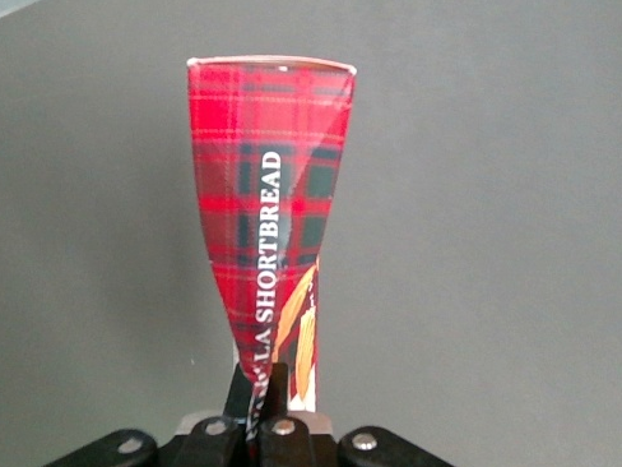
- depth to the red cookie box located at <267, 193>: 12 cm
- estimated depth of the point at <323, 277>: 53 cm
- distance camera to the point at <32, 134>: 48 cm
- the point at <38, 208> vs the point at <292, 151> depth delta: 38 cm
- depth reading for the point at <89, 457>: 10 cm
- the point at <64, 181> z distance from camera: 49 cm
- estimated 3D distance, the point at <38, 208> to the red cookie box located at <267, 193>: 47 cm
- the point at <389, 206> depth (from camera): 52 cm
